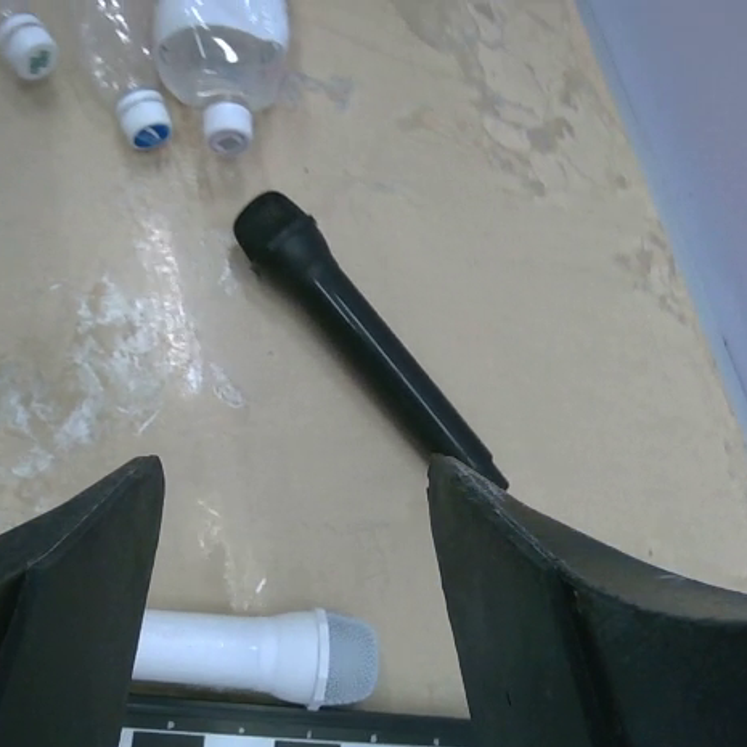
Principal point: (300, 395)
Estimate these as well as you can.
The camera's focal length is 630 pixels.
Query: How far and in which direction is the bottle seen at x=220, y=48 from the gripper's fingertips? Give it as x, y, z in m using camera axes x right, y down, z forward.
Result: (-0.047, -0.227, 0.229)
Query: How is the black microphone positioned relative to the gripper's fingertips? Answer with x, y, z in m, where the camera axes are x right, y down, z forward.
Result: (-0.009, -0.108, 0.219)
